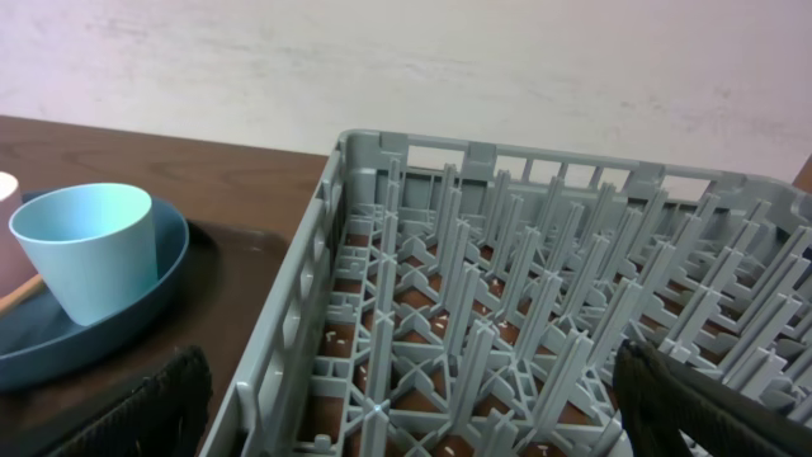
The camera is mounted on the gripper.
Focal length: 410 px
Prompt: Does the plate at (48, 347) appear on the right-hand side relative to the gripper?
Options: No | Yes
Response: No

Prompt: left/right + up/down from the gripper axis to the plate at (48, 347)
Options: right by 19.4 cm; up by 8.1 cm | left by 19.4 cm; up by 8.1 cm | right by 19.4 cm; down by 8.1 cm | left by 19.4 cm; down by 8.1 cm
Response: left by 19.4 cm; down by 8.1 cm

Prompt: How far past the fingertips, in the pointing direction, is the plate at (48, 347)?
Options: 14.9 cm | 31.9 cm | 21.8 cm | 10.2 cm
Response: 10.2 cm

